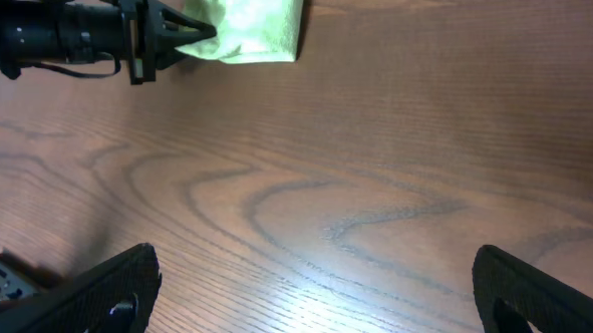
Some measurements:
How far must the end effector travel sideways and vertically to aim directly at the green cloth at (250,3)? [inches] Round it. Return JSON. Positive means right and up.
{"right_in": -3, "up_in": 3}

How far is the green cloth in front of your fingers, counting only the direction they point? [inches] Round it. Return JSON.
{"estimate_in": 13}

